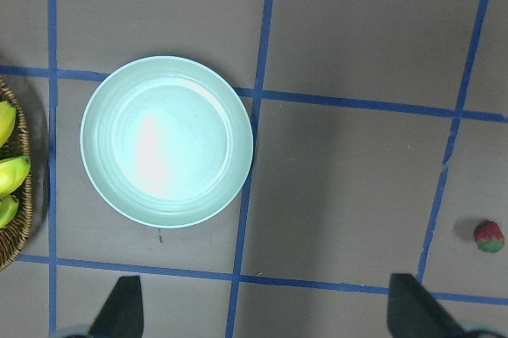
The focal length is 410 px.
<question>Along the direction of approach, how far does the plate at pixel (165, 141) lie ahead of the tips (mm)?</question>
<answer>I'd say 329 millimetres.</answer>
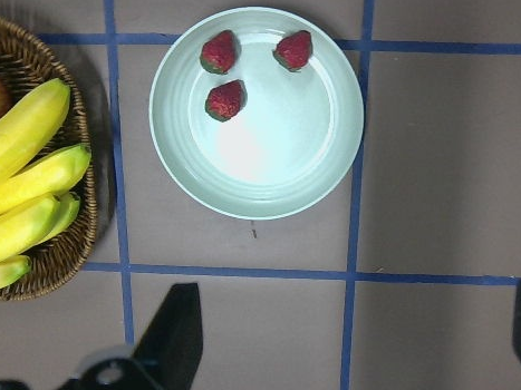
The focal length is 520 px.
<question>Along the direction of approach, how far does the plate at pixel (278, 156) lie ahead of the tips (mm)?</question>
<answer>I'd say 342 millimetres.</answer>
